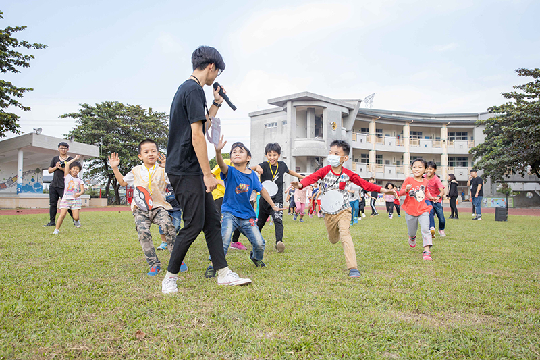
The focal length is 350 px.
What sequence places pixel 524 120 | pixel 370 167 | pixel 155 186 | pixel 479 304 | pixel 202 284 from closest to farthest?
pixel 479 304 → pixel 202 284 → pixel 155 186 → pixel 524 120 → pixel 370 167

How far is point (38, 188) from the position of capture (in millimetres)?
24766

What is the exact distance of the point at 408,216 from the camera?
5.89m

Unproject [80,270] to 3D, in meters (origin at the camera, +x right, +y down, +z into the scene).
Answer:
(-2.11, 1.01, 3.94)

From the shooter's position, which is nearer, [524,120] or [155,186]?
[155,186]

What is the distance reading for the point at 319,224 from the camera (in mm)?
10656

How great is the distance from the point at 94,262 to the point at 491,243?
6713 mm

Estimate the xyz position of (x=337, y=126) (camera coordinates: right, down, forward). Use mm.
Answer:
(6718, -5281, 34906)

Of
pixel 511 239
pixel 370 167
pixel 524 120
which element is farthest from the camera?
pixel 370 167

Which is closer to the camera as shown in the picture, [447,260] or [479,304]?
[479,304]

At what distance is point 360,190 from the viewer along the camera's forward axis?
511 inches

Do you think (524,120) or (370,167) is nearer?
(524,120)

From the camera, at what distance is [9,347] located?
2012 mm

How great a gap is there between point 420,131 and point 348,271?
43.4 m

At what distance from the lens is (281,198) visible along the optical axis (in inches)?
263

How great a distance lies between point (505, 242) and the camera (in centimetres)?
671

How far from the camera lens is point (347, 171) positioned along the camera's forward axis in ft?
15.0

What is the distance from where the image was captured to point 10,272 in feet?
12.3

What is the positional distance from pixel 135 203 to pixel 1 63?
16.0m

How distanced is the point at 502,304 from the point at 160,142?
3568 cm

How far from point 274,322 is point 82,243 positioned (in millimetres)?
4791

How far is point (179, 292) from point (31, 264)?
2.30m

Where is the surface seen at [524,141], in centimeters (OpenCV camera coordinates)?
(1493, -225, 2066)
